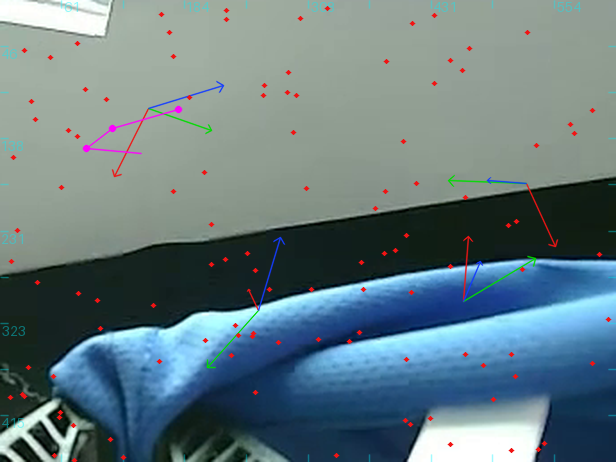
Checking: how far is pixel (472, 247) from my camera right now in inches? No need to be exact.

The depth at pixel (472, 247) is 27 inches.

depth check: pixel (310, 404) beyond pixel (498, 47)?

no

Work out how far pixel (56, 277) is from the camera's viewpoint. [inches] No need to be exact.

In this image, the depth of pixel (56, 277) is roughly 29 inches.

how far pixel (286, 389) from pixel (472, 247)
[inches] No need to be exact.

A string stretched from pixel (286, 389) to pixel (472, 247) would measure 23 inches.

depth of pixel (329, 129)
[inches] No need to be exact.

Pixel (329, 129) appears at a camera distance of 26 inches.

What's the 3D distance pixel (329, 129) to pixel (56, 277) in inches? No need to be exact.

The actual distance between pixel (329, 129) and pixel (56, 277) is close to 11 inches.

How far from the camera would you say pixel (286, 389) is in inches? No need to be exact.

Pixel (286, 389) has a depth from the camera of 5 inches.

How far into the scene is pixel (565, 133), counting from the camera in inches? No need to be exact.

The depth at pixel (565, 133) is 27 inches.

